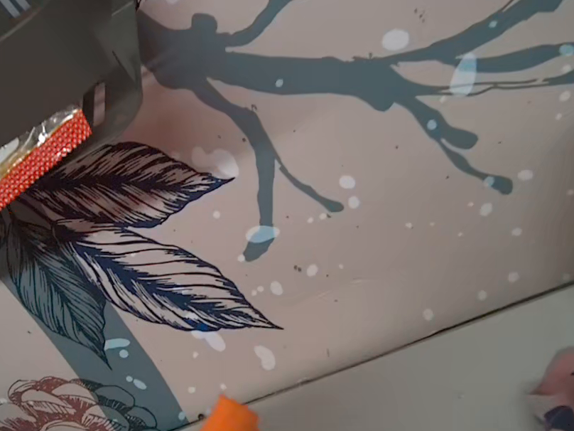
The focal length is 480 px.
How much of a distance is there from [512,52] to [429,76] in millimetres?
62

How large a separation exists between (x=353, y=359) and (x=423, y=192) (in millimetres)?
181

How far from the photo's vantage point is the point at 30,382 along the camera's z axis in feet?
1.628

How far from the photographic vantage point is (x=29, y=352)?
18.89 inches

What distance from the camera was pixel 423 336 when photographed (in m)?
0.529

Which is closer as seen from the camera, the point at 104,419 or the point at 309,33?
the point at 309,33

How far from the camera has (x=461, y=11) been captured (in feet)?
1.334

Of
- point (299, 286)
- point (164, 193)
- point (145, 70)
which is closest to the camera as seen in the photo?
point (145, 70)

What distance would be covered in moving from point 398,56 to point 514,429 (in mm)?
279

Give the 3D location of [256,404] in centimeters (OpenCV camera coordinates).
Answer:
(-3.4, 18.0, 48.7)

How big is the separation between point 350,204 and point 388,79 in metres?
0.106

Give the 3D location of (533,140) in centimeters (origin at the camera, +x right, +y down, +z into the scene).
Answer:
(19.9, -5.8, 46.4)

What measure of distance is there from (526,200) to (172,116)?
1.059 feet

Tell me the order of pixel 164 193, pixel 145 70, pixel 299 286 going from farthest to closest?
pixel 299 286
pixel 164 193
pixel 145 70

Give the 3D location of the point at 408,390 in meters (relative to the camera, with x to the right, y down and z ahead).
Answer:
(0.101, 0.144, 0.450)

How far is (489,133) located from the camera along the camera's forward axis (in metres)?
0.455

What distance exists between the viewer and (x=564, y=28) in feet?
1.397

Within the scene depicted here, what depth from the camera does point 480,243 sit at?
0.499 m

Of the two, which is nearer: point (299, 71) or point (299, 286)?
point (299, 71)

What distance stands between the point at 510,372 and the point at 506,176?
0.156 metres

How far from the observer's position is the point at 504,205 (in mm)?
486

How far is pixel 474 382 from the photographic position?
439 mm

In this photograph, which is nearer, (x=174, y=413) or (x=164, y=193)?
(x=164, y=193)
